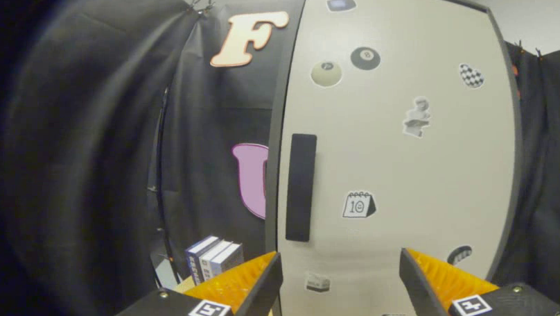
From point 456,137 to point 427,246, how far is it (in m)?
0.167

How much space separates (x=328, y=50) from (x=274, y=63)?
1.729 ft

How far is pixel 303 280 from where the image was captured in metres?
0.267

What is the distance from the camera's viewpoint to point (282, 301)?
0.920 ft

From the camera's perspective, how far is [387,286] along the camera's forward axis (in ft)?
0.786

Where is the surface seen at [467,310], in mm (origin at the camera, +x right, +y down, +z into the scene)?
(63, 66, 42)

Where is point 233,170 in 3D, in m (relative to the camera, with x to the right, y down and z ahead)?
(-0.163, 0.047, 0.774)

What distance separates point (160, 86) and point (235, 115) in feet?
1.261

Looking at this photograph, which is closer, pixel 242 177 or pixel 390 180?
pixel 390 180

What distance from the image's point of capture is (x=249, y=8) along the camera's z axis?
0.781m

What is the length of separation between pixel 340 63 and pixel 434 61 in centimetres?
13.0

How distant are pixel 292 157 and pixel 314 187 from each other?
5.0 centimetres

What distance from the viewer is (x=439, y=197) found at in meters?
0.222

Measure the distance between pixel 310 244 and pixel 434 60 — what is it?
32.3 centimetres

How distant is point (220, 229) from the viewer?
784mm

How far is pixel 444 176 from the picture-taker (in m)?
0.220

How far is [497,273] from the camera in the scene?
551mm

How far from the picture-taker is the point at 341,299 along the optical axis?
0.258m

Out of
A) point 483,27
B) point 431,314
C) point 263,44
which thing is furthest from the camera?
point 263,44

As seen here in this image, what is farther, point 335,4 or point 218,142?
point 218,142

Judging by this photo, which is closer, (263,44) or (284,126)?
(284,126)

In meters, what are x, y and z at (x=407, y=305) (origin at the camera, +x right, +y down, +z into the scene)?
(0.172, 0.261, 0.233)

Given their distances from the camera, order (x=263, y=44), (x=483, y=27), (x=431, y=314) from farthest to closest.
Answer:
(x=263, y=44) > (x=483, y=27) > (x=431, y=314)
